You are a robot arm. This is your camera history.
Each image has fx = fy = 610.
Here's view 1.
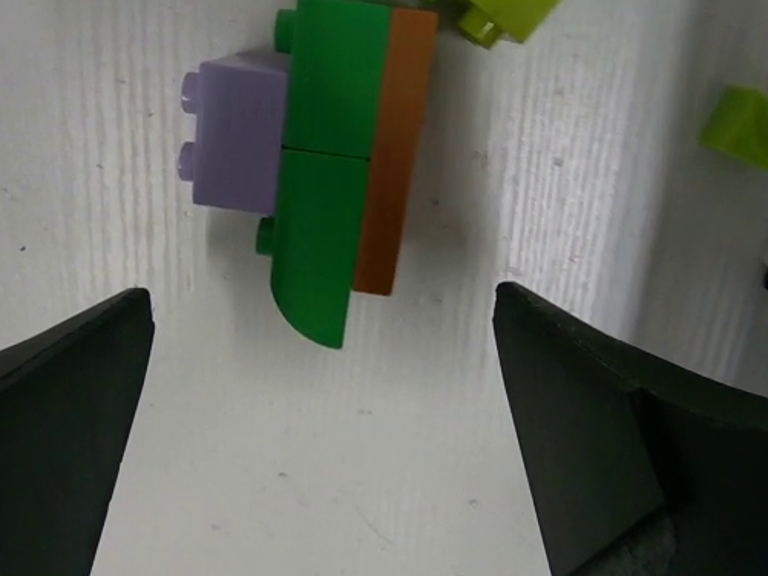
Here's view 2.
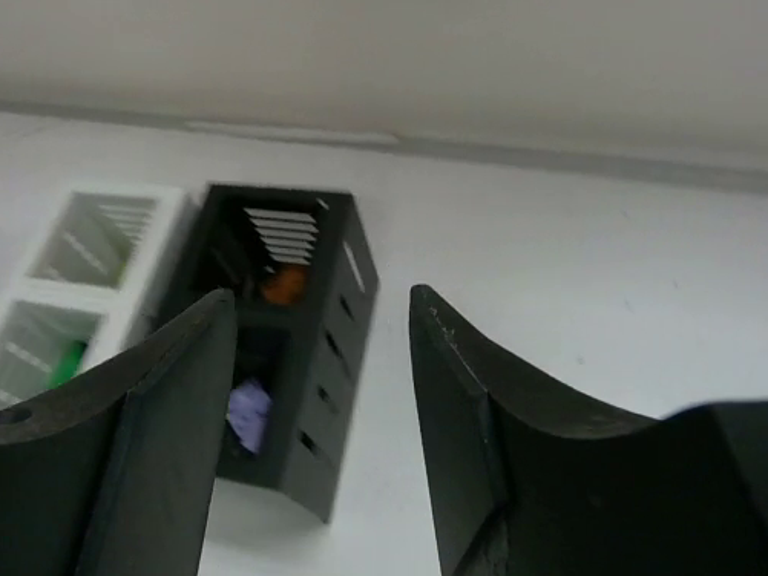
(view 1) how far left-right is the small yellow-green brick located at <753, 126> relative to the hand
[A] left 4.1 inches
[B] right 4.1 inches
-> B
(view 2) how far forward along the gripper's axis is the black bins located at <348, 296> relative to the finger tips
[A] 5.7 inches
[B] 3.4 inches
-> A
